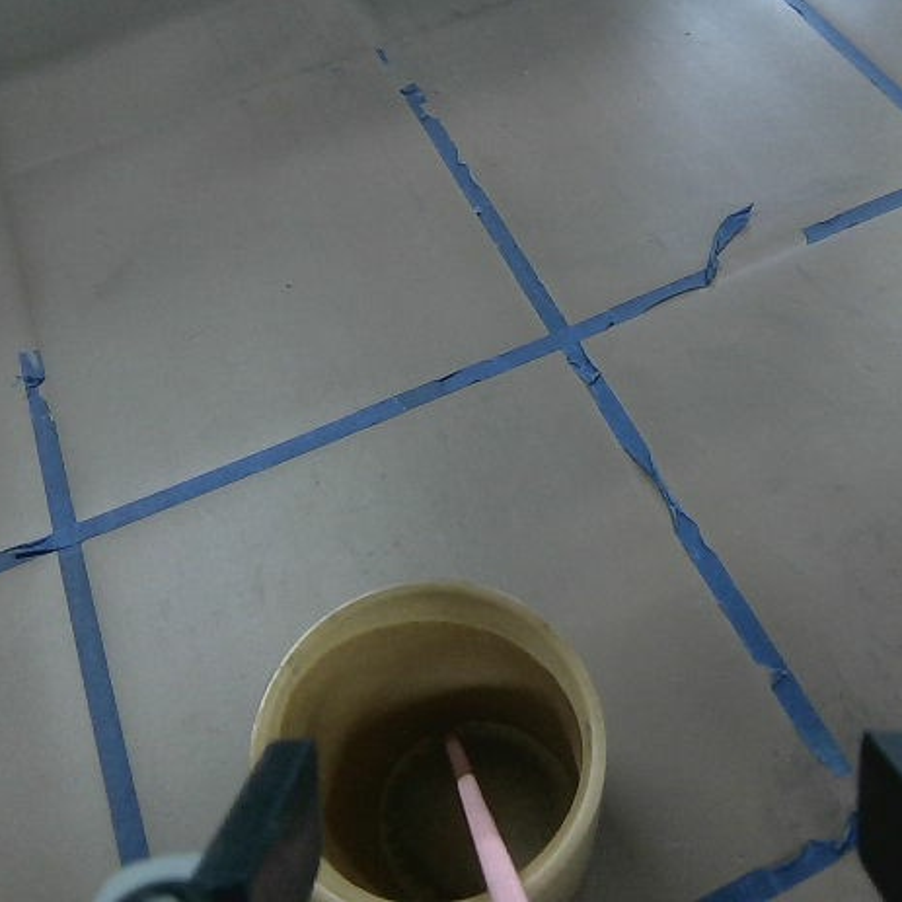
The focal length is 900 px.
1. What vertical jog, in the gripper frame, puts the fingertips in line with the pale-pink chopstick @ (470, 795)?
It's 4.6 cm down.
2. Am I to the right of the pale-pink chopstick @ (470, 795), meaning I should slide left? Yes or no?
Yes.
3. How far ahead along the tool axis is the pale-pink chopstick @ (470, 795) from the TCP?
Around 7.9 cm to go.
